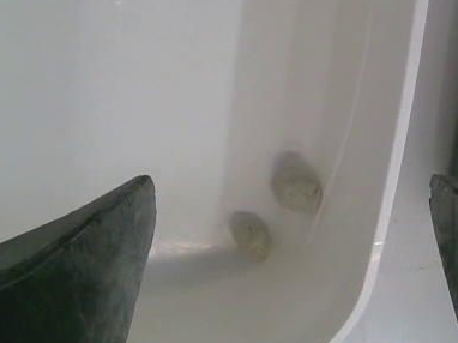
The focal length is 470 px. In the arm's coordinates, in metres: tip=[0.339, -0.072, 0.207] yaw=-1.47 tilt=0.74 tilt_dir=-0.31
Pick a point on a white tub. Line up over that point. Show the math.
White tub: at (181, 13)
Where the gripper would land: (201, 102)
Gap right in the image ≈ -0.011 m
Gap up in the image ≈ 0.060 m
Image right, in the arm's axes = (cos(yaw), sin(yaw)) = (cos(-1.47), sin(-1.47)) = (0.101, -0.995)
Image up, in the arm's axes = (-sin(yaw), cos(yaw)) = (0.995, 0.101)
Move = gap right × image right + gap up × image up = -0.011 × (0.101, -0.995) + 0.060 × (0.995, 0.101) = (0.059, 0.017) m
Target = tip + move = (0.339, -0.072) + (0.059, 0.017) = (0.398, -0.055) m
Distance to move = √(0.059² + 0.017²) = 0.061 m
Lined up already (within 0.02 m)? 0.061 ≥ 0.02, so no
